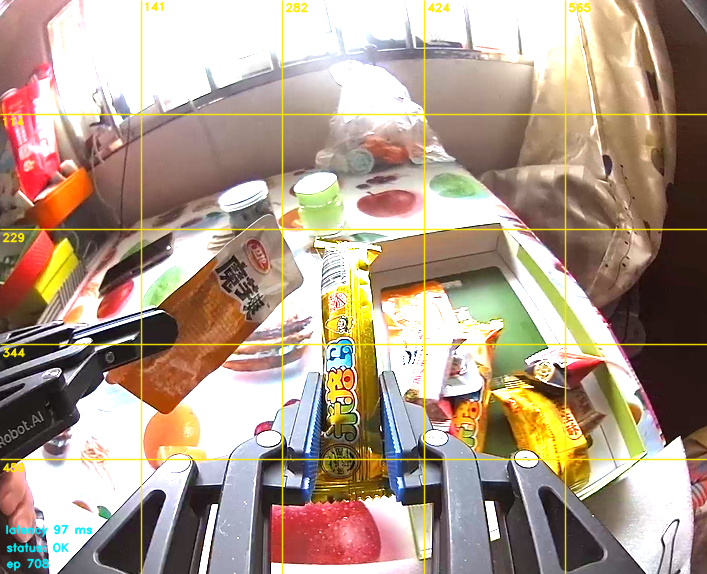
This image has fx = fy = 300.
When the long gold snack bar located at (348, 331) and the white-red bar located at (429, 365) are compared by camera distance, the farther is the white-red bar.
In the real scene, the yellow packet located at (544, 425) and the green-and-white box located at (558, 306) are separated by 11 centimetres, point to point.
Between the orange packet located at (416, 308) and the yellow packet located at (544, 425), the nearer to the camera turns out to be the yellow packet.
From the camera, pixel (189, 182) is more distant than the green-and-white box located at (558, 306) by 39 centimetres.
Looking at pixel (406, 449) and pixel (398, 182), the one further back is pixel (398, 182).
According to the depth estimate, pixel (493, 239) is 28 centimetres from the camera.
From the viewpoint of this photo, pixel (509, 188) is 56 centimetres away.
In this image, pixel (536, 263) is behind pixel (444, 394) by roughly 5 centimetres.
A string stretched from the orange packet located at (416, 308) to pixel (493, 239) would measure 12 centimetres.
